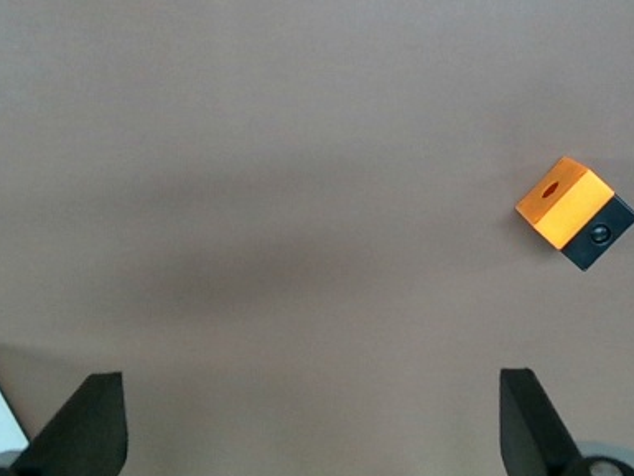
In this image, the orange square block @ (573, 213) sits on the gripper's right.
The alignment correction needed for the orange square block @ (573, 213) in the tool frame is 0.208 metres right and 0.044 metres down.
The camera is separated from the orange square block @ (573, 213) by 0.561 metres.
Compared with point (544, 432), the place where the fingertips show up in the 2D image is higher.
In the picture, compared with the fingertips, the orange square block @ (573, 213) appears higher.
